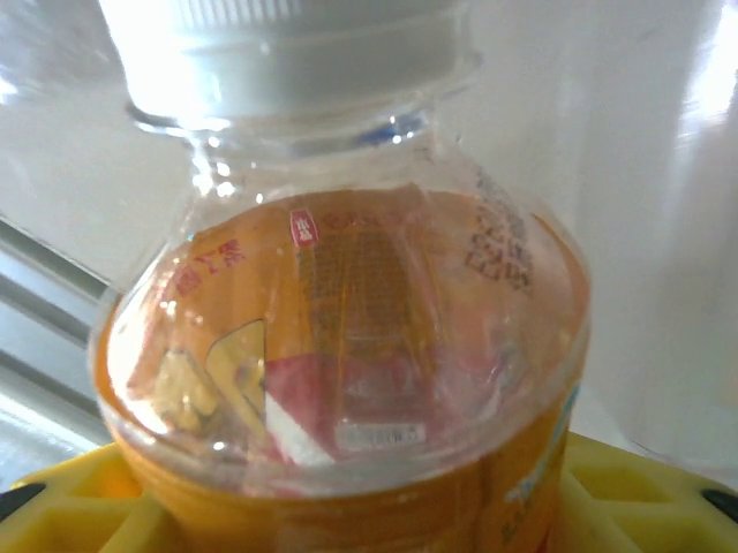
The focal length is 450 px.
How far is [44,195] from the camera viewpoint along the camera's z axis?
0.128m

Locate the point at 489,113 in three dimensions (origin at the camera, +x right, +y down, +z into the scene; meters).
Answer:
(0.031, -0.041, 0.113)

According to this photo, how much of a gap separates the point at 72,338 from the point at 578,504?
0.158 meters

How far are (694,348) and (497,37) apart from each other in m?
0.115

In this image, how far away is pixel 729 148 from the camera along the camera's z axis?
115 millimetres

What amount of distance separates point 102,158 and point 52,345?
73 millimetres

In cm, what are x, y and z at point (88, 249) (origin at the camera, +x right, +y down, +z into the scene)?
(-8.4, -0.8, 13.5)

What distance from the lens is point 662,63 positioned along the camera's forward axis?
107 millimetres

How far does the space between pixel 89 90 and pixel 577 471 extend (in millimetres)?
137

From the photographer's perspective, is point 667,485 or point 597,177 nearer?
point 667,485

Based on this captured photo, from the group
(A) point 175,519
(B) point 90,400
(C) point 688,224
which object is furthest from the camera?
(B) point 90,400

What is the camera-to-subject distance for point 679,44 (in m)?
0.105

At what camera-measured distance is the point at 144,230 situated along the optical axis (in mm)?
131

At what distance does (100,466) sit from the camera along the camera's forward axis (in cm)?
7.0

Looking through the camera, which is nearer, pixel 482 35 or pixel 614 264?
pixel 482 35

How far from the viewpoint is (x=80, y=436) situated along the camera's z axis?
173mm

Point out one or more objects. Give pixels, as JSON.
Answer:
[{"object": "orange-labelled bottle", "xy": [346, 346]}]

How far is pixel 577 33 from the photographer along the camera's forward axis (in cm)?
10.5
